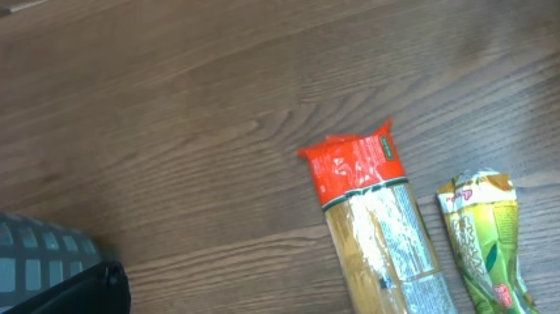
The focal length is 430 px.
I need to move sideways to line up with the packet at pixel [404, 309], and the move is 48 millimetres right.
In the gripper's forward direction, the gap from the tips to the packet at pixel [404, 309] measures 170 millimetres.
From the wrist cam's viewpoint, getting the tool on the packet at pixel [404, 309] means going down.
